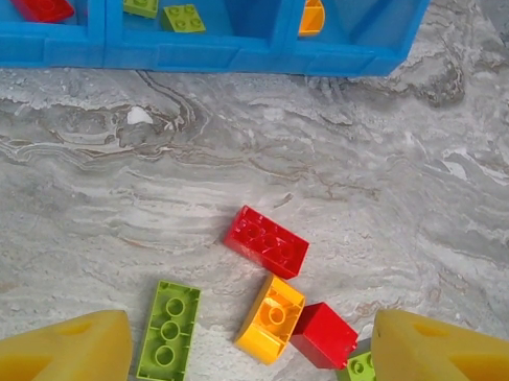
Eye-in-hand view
Prompt: How far away does the long green brick at <168, 329> sit from the point where this was shot? Measure in metres. A rough figure will do.
Response: approx. 0.28 m

Prompt: Gripper needs to go left or right to reach the long green brick at <168, 329>?
Response: left

